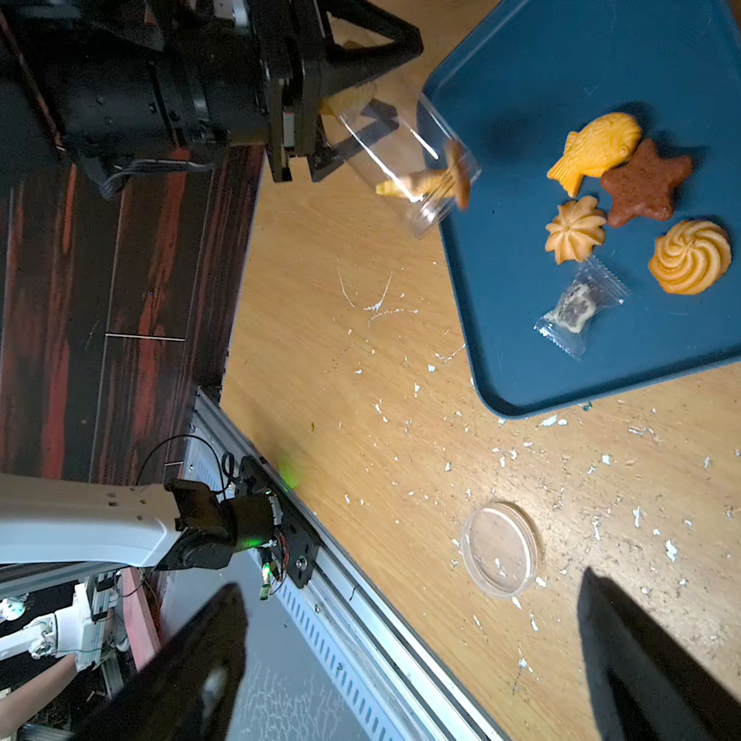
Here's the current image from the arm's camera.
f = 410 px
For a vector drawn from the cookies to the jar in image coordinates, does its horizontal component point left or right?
left
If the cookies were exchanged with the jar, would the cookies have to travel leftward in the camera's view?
yes
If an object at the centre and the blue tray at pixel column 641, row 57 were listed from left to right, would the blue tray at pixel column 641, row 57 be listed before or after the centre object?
after
